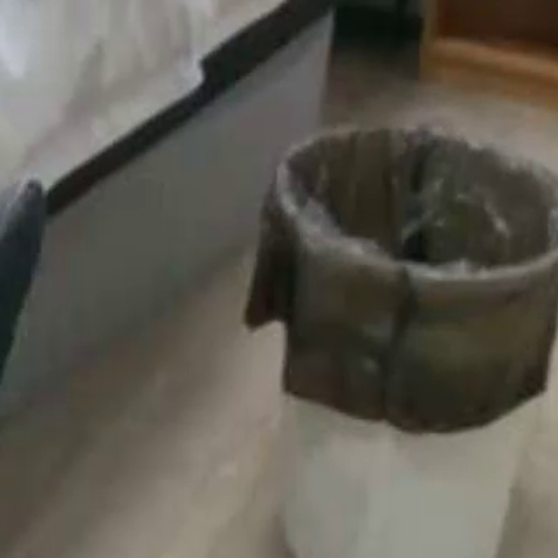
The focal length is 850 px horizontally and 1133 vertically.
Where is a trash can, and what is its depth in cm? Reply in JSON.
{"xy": [385, 441], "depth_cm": 62.1}
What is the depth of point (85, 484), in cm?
76.6
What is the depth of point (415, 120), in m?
1.680
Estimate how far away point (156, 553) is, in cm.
70.9
